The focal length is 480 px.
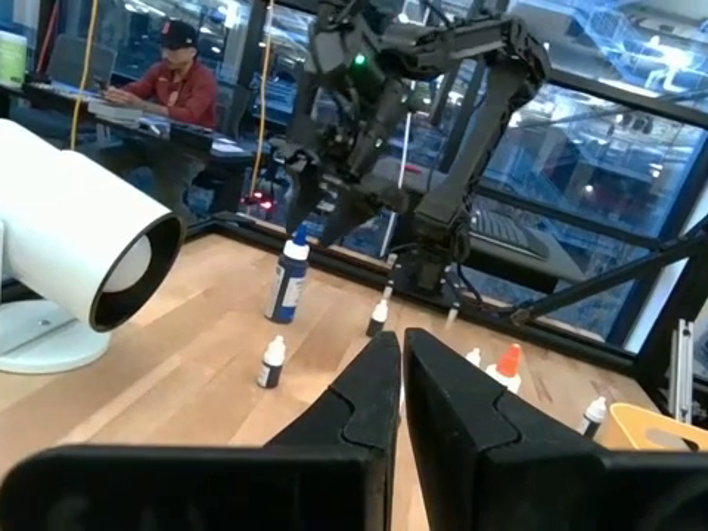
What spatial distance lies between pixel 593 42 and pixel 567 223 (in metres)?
1.058

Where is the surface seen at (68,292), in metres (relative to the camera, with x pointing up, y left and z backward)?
(-0.019, 0.195, -0.323)

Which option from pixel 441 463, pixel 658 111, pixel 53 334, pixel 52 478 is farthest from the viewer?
pixel 658 111

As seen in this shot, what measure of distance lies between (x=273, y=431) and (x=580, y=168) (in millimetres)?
3025

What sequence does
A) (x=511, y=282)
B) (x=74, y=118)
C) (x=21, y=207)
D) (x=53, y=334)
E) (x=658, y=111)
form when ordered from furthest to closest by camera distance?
(x=658, y=111) > (x=74, y=118) > (x=511, y=282) > (x=53, y=334) > (x=21, y=207)

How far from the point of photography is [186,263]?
2.128 ft

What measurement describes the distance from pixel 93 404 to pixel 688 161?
3.403 metres

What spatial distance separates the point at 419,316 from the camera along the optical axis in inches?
28.14

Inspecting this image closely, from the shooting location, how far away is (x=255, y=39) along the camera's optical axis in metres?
2.956

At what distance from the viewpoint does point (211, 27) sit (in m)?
2.959

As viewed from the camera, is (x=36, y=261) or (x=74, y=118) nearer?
(x=36, y=261)

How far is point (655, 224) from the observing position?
9.692 ft

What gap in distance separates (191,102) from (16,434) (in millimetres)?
2414

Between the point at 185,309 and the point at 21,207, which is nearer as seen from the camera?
the point at 21,207

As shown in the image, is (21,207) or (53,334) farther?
(53,334)

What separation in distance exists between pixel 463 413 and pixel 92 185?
349mm

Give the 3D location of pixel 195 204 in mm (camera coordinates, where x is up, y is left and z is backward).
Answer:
(296, 767, -2303)

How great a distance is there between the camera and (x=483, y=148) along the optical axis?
68.6 cm

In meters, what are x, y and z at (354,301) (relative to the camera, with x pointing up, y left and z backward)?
(-0.053, -0.001, -0.702)

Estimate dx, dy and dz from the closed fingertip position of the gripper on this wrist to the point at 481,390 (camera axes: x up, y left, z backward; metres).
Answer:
(0.001, -0.011, 0.036)

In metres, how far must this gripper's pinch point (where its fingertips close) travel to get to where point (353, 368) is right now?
0.028

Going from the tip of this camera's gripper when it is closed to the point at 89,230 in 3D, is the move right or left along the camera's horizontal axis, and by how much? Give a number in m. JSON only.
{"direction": "left", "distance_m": 0.188}

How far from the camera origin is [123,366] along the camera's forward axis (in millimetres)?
395

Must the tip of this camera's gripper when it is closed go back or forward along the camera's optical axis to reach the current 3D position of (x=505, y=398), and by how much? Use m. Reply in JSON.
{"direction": "back", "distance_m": 0.038}

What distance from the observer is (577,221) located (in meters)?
3.005

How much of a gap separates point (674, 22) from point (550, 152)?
92.8 centimetres

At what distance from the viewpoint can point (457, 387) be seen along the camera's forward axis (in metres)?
0.076
